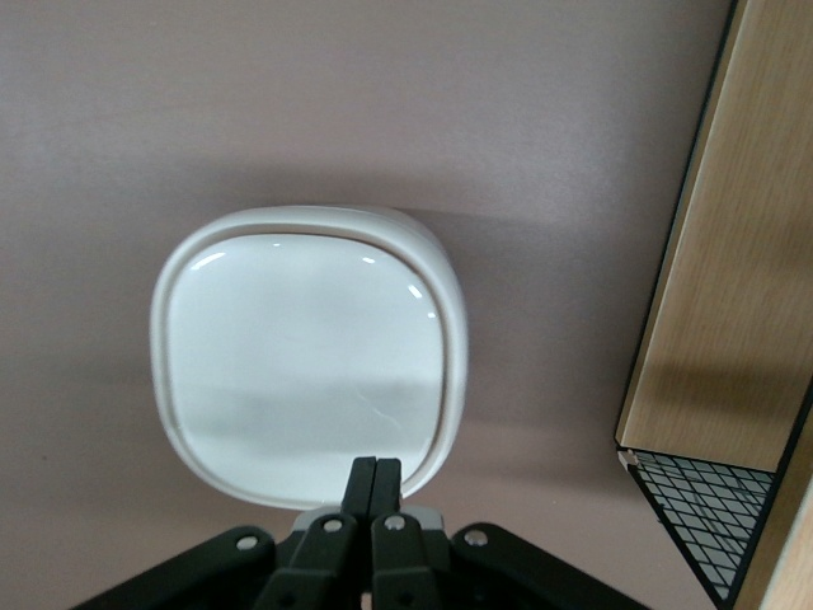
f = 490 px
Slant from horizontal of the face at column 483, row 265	0 deg
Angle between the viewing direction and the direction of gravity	15 deg
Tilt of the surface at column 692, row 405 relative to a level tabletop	1 deg
